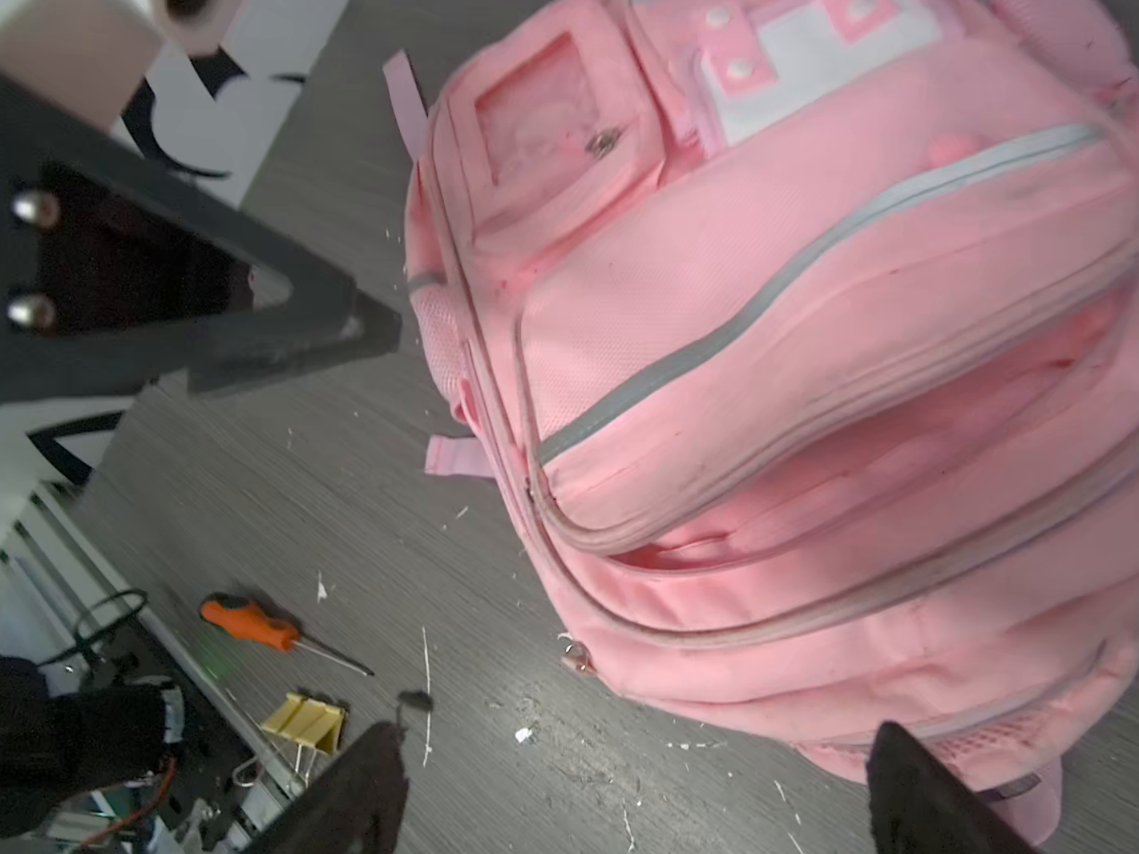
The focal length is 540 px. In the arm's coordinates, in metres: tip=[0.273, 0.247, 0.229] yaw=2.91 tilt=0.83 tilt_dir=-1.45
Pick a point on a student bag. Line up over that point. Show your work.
Student bag: at (817, 354)
Where the gripper would land: (748, 676)
Offset right in the image: about 0.035 m
Offset up in the image: about 0.091 m
Image right, in the arm's axes = (cos(yaw), sin(yaw)) = (cos(2.91), sin(2.91)) = (-0.973, 0.230)
Image up, in the arm's axes = (-sin(yaw), cos(yaw)) = (-0.230, -0.973)
Move = offset right * image right + offset up * image up = 0.035 * (-0.973, 0.230) + 0.091 * (-0.230, -0.973) = (-0.055, -0.080) m
Target = tip + move = (0.273, 0.247) + (-0.055, -0.080) = (0.218, 0.167) m
Distance to move = sqrt((-0.055)^2 + (-0.080)^2) = 0.097 m
Lined up before moving (within 0.02 m)? 0.097 >= 0.02, so no
